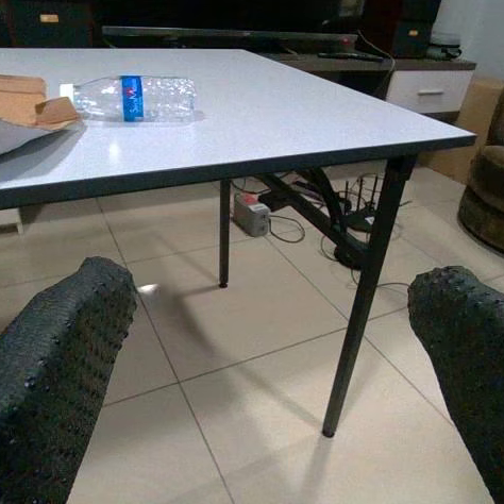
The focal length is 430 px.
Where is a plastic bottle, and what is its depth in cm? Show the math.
Pixel: (132, 99)
Endpoints: (69, 96), (193, 100)
Size in the image = √((193 - 69)² + (100 - 96)²) = 124 px
True size ≈ 14.3 cm
Distance from the camera = focal length · true size / size in the image = 430 · 14.3 / 124 = 49.6 cm
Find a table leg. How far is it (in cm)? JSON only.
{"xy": [363, 291], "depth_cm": 73.8}
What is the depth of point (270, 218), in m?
1.753
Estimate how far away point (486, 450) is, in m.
0.076
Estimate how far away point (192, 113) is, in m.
0.536
